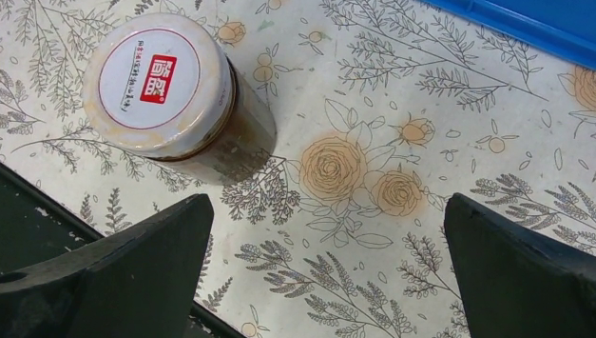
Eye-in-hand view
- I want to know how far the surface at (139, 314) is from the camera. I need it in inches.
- Approximately 4.0 inches.
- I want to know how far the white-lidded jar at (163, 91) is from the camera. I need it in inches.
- Approximately 6.7 inches.
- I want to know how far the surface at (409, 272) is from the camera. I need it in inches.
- Approximately 9.0 inches.
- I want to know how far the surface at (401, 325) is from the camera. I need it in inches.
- Approximately 8.8 inches.
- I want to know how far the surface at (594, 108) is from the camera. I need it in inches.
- Approximately 8.9 inches.
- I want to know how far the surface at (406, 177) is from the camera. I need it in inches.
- Approximately 9.4 inches.
